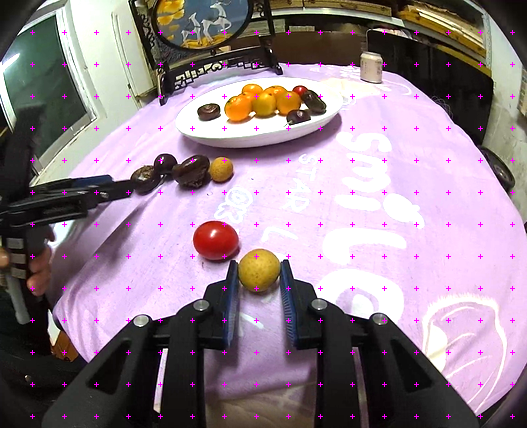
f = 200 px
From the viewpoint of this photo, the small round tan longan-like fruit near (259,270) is eleven centimetres away.
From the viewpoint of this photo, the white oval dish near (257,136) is twenty centimetres away.
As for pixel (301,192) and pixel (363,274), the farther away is pixel (301,192).
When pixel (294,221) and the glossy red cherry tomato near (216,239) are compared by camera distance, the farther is pixel (294,221).
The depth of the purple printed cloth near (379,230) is fourteen centimetres.
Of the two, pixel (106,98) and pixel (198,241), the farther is pixel (106,98).
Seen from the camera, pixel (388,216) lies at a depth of fifteen centimetres.
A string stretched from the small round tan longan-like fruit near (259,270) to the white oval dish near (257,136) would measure fourteen centimetres.
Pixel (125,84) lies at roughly ninety-nine centimetres from the camera.
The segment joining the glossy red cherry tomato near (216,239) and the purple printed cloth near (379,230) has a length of twelve centimetres.
